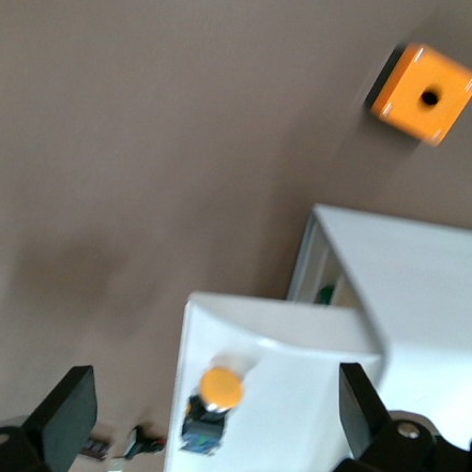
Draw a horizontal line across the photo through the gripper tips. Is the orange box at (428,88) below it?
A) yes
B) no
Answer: B
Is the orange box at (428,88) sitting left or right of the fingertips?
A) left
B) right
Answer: B
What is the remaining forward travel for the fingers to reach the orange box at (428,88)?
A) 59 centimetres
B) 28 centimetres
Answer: B
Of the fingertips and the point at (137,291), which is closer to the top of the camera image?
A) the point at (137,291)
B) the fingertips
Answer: A
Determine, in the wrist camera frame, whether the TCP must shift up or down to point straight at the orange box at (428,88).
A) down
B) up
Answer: B
